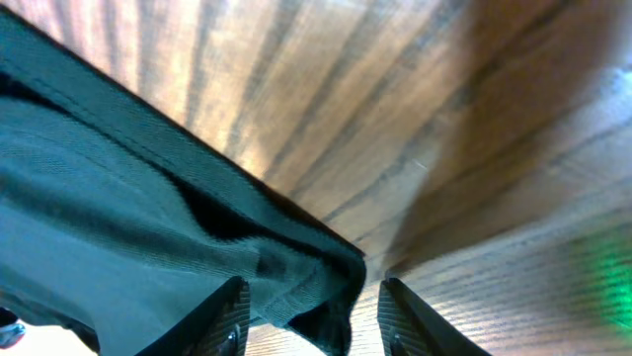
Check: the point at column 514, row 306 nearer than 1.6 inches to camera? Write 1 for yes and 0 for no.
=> 0
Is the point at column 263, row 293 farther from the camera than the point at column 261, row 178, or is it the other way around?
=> The point at column 263, row 293
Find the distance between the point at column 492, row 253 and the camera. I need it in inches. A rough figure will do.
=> 3 inches
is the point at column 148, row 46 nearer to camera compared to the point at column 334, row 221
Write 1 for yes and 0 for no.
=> 1
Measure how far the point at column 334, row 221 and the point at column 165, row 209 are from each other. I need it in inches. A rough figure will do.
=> 2 inches
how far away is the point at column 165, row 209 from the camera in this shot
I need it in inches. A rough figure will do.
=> 4 inches
